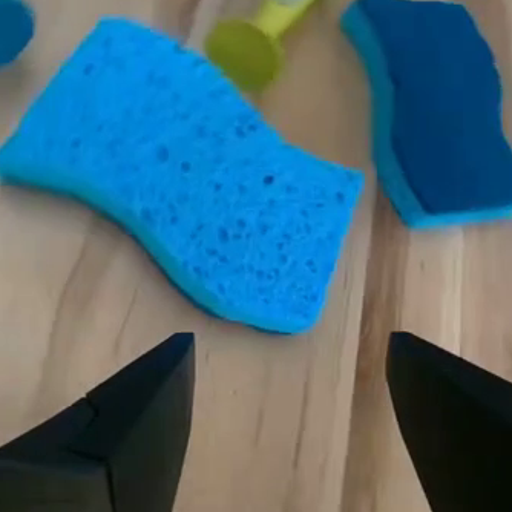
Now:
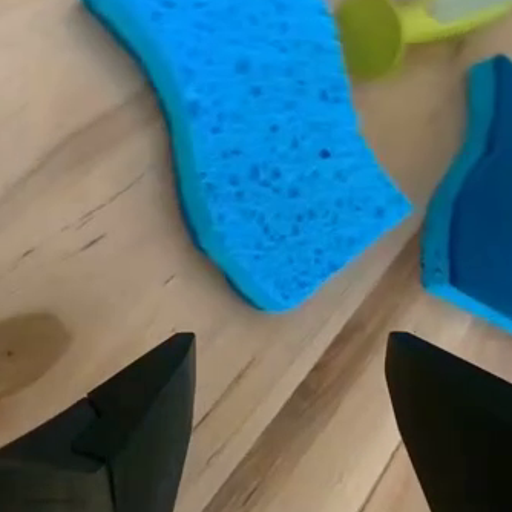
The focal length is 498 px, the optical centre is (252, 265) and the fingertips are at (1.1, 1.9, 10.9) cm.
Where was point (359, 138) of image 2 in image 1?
[287, 147]
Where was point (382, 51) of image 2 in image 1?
[263, 60]
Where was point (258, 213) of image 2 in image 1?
[246, 265]
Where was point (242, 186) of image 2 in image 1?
[221, 251]
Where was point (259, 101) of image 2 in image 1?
[193, 173]
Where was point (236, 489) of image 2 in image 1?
[354, 482]
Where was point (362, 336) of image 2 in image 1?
[382, 299]
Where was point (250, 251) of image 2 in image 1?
[258, 299]
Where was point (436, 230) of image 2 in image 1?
[391, 177]
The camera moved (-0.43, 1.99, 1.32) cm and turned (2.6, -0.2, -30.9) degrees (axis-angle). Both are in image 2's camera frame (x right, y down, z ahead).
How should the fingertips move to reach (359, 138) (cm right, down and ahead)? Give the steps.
Match in image 1: (287, 147)
Lens distortion: small
Without the rotation = (287, 147) rotated by (-2.6, 0.2, 30.9) degrees = (338, 204)
Disparity in y = 204 - 138 = 66 px
Pixels from centre = 204 - 265 = -61 px
Depth = (focal length · move down - pixels from centre · move ahead) / disparity = (498 · 1.99 - (-61) · 1.32) / 66 = (991.02 - (-80.52)) / 66 = 1071.54 / 66 = 16.2 cm
Right of the camera = (x - centre x) · depth / focal length = (359 - 252) · 16.2 / 498 = 3.5 cm
Down from the camera = (y - centre y) · depth / focal length = (138 - 265) · 16.2 / 498 = -4.1 cm
Offset = (right, down, depth) - fingertips = (3.5, -4.1, 16.2) - (1.1, 1.9, 10.9) = (2.4, -6.0, 5.3) cm
Between the fingers? no
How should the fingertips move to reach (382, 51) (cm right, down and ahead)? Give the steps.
Match in image 1: (263, 60)
Lens distortion: small
Without the rotation = (263, 60) rotated by (-2.6, 0.2, 30.9) degrees = (361, 119)
Disparity in y = 119 - 51 = 68 px
Pixels from centre = 119 - 265 = -146 px
Depth = (focal length · move down - pixels from centre · move ahead) / disparity = (498 · 1.99 - (-146) · 1.32) / 68 = (991.02 - (-192.72)) / 68 = 1183.74 / 68 = 17.4 cm
Right of the camera = (x - centre x) · depth / focal length = (382 - 252) · 17.4 / 498 = 4.5 cm
Down from the camera = (y - centre y) · depth / focal length = (51 - 265) · 17.4 / 498 = -7.5 cm
Offset = (right, down, depth) - fingertips = (4.5, -7.5, 17.4) - (1.1, 1.9, 10.9) = (3.4, -9.4, 6.5) cm
Between the fingers? no
